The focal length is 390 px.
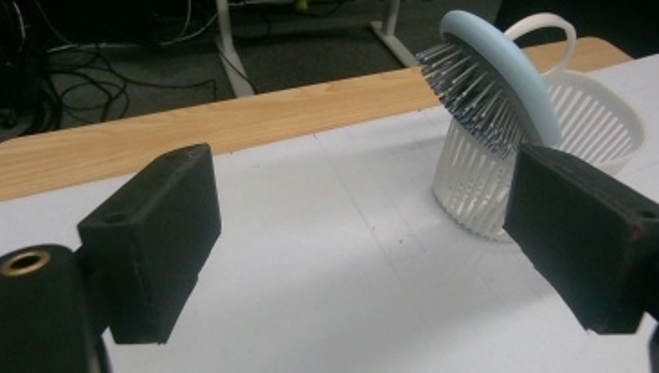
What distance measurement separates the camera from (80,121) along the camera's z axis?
4.210 ft

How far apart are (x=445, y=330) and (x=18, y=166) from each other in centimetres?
37.5

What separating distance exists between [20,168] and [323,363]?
0.309 metres

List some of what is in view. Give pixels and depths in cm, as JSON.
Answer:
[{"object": "hairbrush", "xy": [492, 85], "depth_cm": 18.6}]

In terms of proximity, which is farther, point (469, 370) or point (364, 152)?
point (364, 152)

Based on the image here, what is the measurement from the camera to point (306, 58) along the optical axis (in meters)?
1.638

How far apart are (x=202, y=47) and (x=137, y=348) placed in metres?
1.582

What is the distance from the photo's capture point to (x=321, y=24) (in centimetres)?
183.8

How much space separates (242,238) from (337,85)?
242 mm

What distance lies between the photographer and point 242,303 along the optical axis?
0.844 ft

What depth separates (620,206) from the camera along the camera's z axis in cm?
7.1

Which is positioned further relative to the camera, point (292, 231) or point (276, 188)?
point (276, 188)

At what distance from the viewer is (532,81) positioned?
0.179 m

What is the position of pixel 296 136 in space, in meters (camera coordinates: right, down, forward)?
(-0.033, -0.051, 0.396)

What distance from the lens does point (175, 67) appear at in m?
1.512

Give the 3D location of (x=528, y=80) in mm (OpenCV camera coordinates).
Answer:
(93, -49, 178)

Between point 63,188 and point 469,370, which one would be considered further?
point 63,188

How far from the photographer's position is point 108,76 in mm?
1440
